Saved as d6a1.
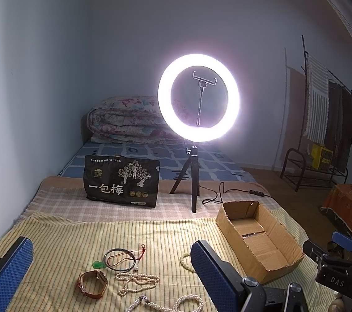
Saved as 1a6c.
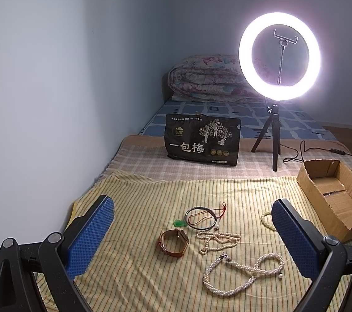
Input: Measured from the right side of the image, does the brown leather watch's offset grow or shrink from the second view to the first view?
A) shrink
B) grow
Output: B) grow
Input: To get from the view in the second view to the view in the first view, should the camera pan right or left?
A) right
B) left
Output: A) right
